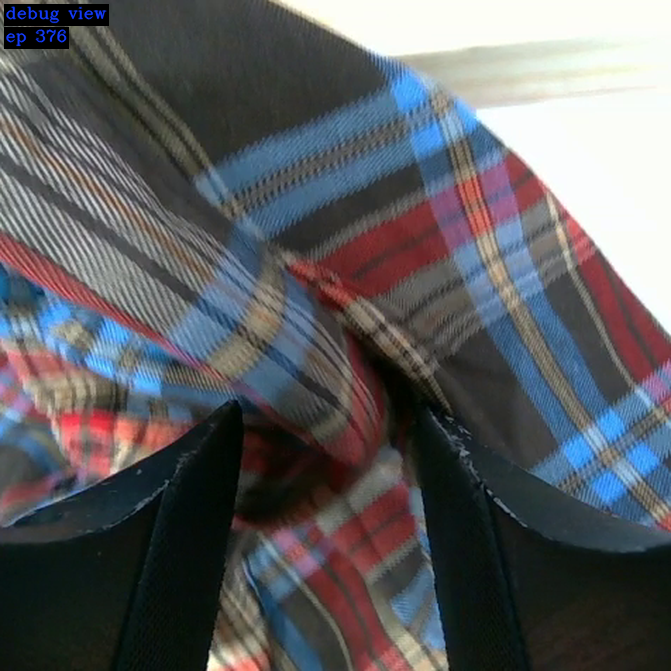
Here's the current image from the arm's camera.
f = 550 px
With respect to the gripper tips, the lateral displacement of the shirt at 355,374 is 0.7cm right.
